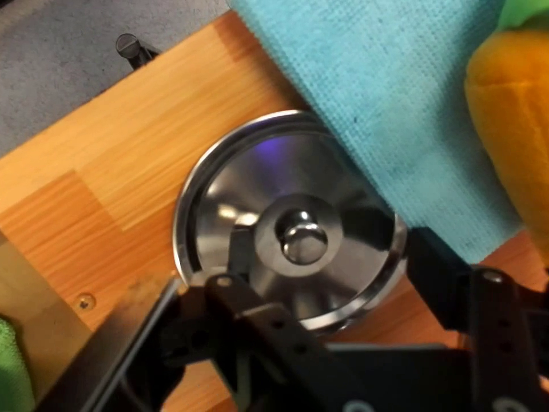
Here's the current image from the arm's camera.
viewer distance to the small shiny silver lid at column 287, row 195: 16.6 cm
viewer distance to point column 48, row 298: 26.4 cm
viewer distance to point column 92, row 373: 8.1 cm
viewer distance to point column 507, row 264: 19.1 cm
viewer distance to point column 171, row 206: 16.3 cm
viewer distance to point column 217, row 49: 14.9 cm
